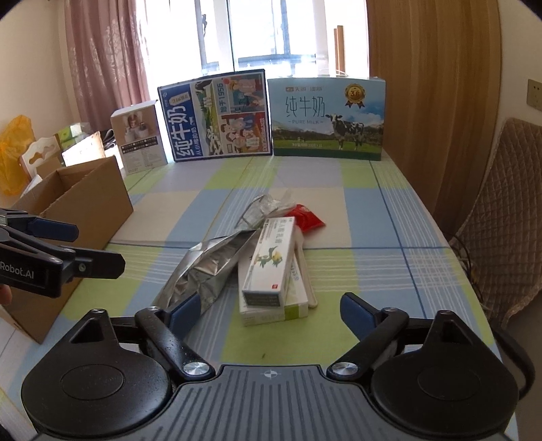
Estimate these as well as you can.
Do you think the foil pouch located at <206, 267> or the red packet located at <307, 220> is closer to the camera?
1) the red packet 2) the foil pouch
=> 2
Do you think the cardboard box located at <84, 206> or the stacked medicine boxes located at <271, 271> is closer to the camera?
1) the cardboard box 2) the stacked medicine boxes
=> 2
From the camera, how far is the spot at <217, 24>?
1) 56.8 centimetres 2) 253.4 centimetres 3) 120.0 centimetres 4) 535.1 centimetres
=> 3
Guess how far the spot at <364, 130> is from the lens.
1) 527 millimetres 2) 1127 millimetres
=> 1
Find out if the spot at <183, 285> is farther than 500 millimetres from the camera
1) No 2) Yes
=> 1
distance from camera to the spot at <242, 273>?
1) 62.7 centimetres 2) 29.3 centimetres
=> 2
